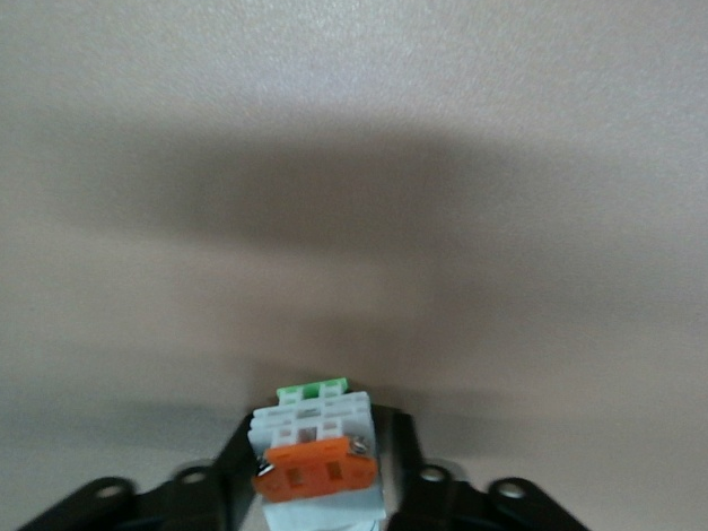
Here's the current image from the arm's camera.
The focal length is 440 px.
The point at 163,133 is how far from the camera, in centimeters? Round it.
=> 11cm.
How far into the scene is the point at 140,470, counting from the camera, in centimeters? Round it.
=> 15cm.
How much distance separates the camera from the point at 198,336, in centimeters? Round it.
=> 14cm.
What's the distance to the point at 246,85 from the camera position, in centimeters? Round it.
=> 11cm.
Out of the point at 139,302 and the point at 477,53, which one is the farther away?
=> The point at 139,302.
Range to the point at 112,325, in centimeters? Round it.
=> 13cm.
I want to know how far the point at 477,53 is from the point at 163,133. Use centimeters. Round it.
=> 8cm.
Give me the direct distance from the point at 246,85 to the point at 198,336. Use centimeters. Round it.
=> 8cm.
